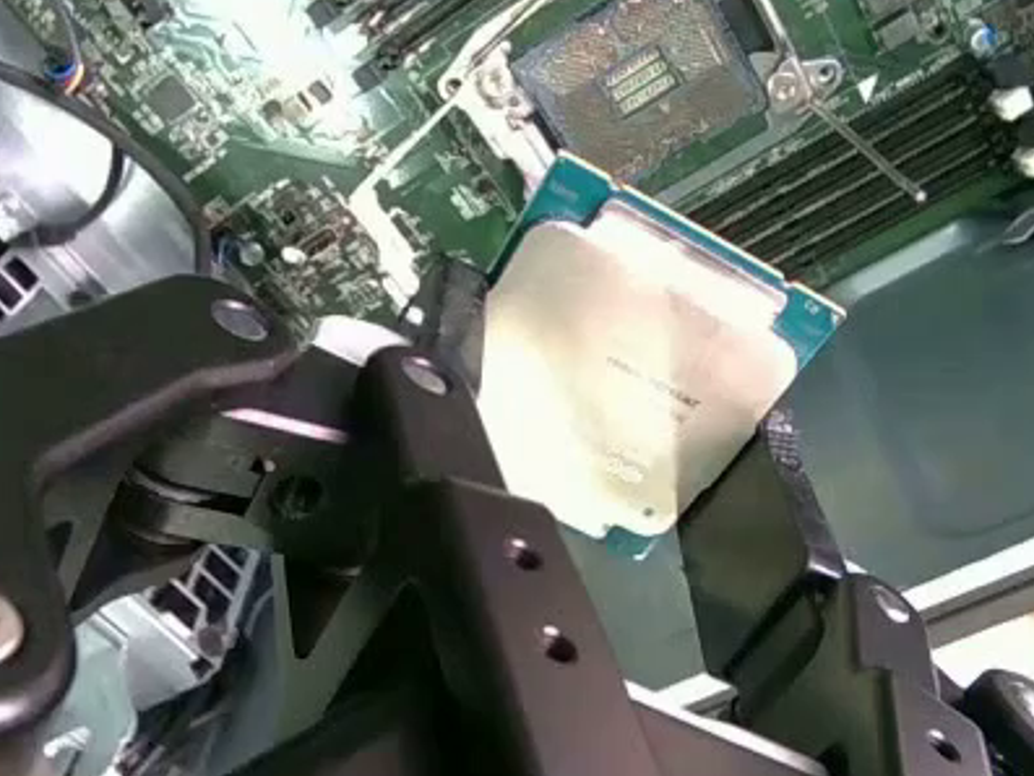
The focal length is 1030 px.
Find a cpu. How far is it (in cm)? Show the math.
Position in the image: (642, 368)
Endpoints: (488, 293), (747, 439)
Apparent span = √((747 - 488)² + (439 - 293)²) = 297 px
Physical span ≈ 4.4 cm
Depth = focal length × physical span / apparent span = 1030 × 4.4 / 297 = 15.3 cm
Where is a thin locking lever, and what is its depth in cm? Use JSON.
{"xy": [873, 154], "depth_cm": 31.2}
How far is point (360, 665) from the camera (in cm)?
9.2
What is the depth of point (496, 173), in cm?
32.1
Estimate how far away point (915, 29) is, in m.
0.289
